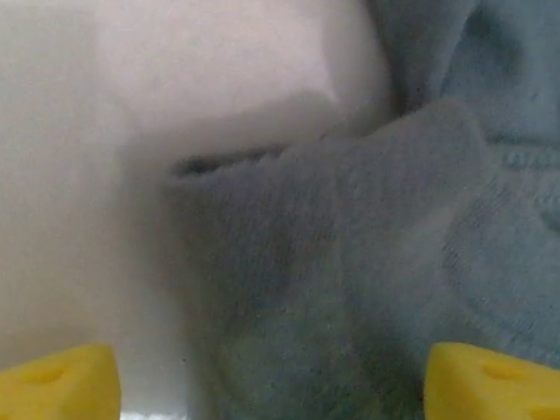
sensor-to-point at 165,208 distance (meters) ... 0.10
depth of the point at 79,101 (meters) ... 0.09
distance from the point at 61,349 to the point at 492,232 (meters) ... 0.08
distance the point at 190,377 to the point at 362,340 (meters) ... 0.03
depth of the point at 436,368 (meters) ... 0.09
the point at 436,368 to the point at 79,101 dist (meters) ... 0.07
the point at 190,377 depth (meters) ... 0.11
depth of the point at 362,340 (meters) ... 0.10
